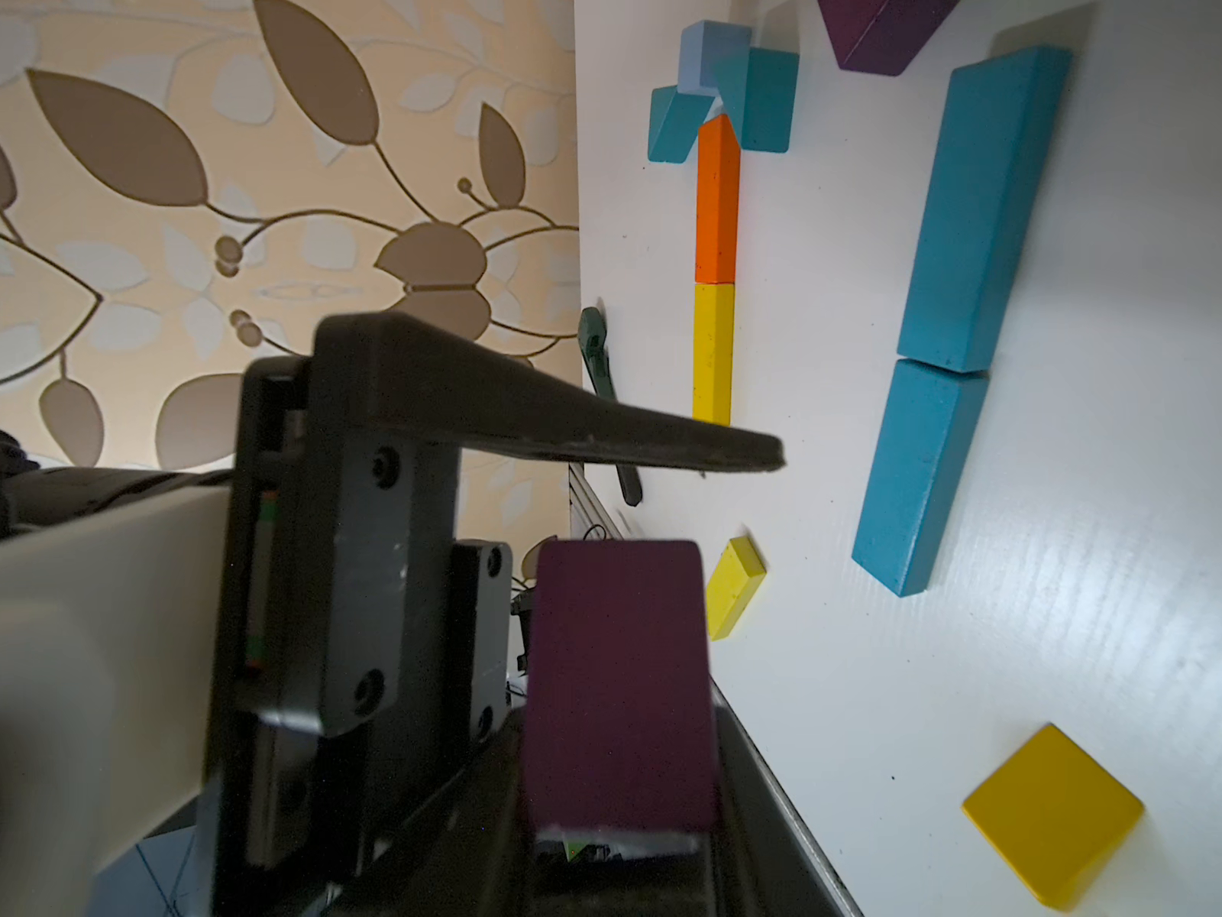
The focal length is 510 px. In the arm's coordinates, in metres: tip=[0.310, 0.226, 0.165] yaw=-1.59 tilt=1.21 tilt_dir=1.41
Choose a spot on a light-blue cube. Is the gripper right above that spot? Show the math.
Light-blue cube: at (933, 403)
Where the gripper would land: (1131, 569)
Offset right in the image ≈ -0.062 m
Offset up in the image ≈ 0.033 m
Image right, in the arm's axes = (cos(yaw), sin(yaw)) = (cos(-1.59), sin(-1.59)) = (-0.019, -1.000)
Image up, in the arm's axes = (-sin(yaw), cos(yaw)) = (1.000, -0.019)
Move = offset right * image right + offset up * image up = -0.062 * (-0.019, -1.000) + 0.033 * (1.000, -0.019) = (0.034, 0.061) m
Target = tip + move = (0.310, 0.226) + (0.034, 0.061) = (0.344, 0.287) m
Distance to move = sqrt(0.034^2 + 0.061^2) = 0.070 m
Lined up (within 0.02 m)? 0.070 >= 0.02, so no
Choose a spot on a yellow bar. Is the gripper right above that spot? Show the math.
Yellow bar: at (715, 294)
Where the gripper would land: (1131, 569)
Offset right in the image ≈ -0.212 m
Offset up in the image ≈ 0.061 m
Image right, in the arm's axes = (cos(yaw), sin(yaw)) = (cos(-1.59), sin(-1.59)) = (-0.019, -1.000)
Image up, in the arm's axes = (-sin(yaw), cos(yaw)) = (1.000, -0.019)
Move = offset right * image right + offset up * image up = -0.212 * (-0.019, -1.000) + 0.061 * (1.000, -0.019) = (0.065, 0.211) m
Target = tip + move = (0.310, 0.226) + (0.065, 0.211) = (0.375, 0.437) m
Distance to move = sqrt(0.065^2 + 0.211^2) = 0.221 m
Lined up (within 0.02 m)? 0.221 >= 0.02, so no
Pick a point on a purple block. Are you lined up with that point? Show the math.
Purple block: at (877, 30)
Where the gripper would land: (1131, 569)
Offset right in the image ≈ -0.103 m
Offset up in the image ≈ 0.152 m
Image right, in the arm's axes = (cos(yaw), sin(yaw)) = (cos(-1.59), sin(-1.59)) = (-0.019, -1.000)
Image up, in the arm's axes = (-sin(yaw), cos(yaw)) = (1.000, -0.019)
Move = offset right * image right + offset up * image up = -0.103 * (-0.019, -1.000) + 0.152 * (1.000, -0.019) = (0.154, 0.100) m
Target = tip + move = (0.310, 0.226) + (0.154, 0.100) = (0.464, 0.326) m
Distance to move = sqrt(0.154^2 + 0.100^2) = 0.184 m
Lined up (within 0.02 m)? 0.184 >= 0.02, so no
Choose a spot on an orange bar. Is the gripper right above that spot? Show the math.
Orange bar: at (715, 138)
Where the gripper would land: (1131, 569)
Offset right in the image ≈ -0.223 m
Offset up in the image ≈ 0.141 m
Image right, in the arm's axes = (cos(yaw), sin(yaw)) = (cos(-1.59), sin(-1.59)) = (-0.019, -1.000)
Image up, in the arm's axes = (-sin(yaw), cos(yaw)) = (1.000, -0.019)
Move = offset right * image right + offset up * image up = -0.223 * (-0.019, -1.000) + 0.141 * (1.000, -0.019) = (0.145, 0.220) m
Target = tip + move = (0.310, 0.226) + (0.145, 0.220) = (0.455, 0.446) m
Distance to move = sqrt(0.145^2 + 0.220^2) = 0.263 m
Lined up (within 0.02 m)? 0.263 >= 0.02, so no
